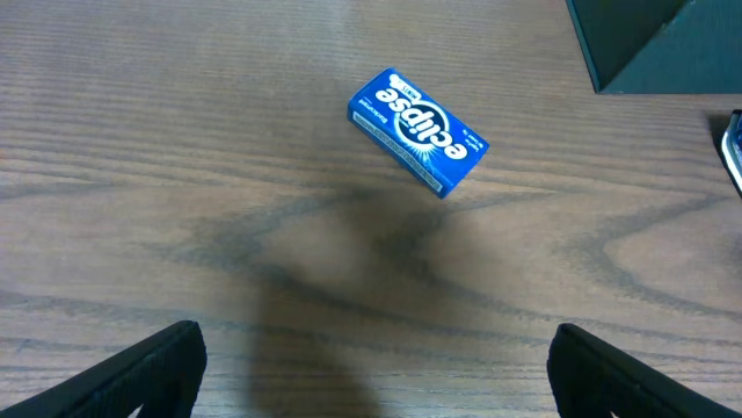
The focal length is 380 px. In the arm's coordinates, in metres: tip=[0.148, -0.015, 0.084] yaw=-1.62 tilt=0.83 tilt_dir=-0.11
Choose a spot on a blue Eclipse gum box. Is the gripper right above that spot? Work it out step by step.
Blue Eclipse gum box: at (419, 128)
Where the gripper would land: (356, 350)
Error right in the picture ≈ 0.030 m
Error up in the picture ≈ 0.115 m
Picture right, in the arm's axes = (cos(yaw), sin(yaw)) = (cos(-1.62), sin(-1.62)) = (-0.049, -0.999)
Picture up, in the arm's axes = (-sin(yaw), cos(yaw)) = (0.999, -0.049)
Move = error right * picture right + error up * picture up = 0.030 * (-0.049, -0.999) + 0.115 * (0.999, -0.049) = (0.113, -0.036) m
Goal = tip + move = (0.148, -0.015) + (0.113, -0.036) = (0.261, -0.051) m
Distance to move = sqrt(0.113^2 + (-0.036)^2) = 0.119 m
Lined up (within 0.02 m)? 0.119 >= 0.02, so no
